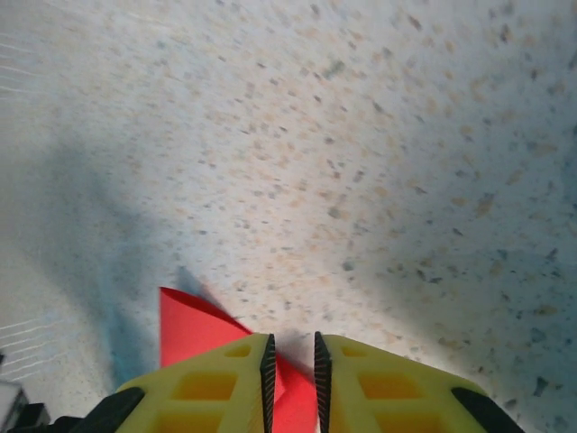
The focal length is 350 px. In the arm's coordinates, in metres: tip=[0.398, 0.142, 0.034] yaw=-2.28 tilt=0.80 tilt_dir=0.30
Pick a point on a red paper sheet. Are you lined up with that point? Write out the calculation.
Red paper sheet: at (195, 327)
Going straight down, the gripper lands at: (349, 323)
Gap right in the image ≈ -0.079 m
Gap up in the image ≈ -0.019 m
Image right, in the arm's axes = (cos(yaw), sin(yaw)) = (cos(-2.28), sin(-2.28)) = (-0.651, -0.759)
Image up, in the arm's axes = (-sin(yaw), cos(yaw)) = (0.759, -0.651)
Move = gap right × image right + gap up × image up = -0.079 × (-0.651, -0.759) + (-0.019) × (0.759, -0.651) = (0.037, 0.072) m
New position = tip + move = (0.398, 0.142) + (0.037, 0.072) = (0.435, 0.214) m
Distance to move = √(0.037² + 0.072²) = 0.081 m
Lined up (within 0.02 m)? 0.081 ≥ 0.02, so no
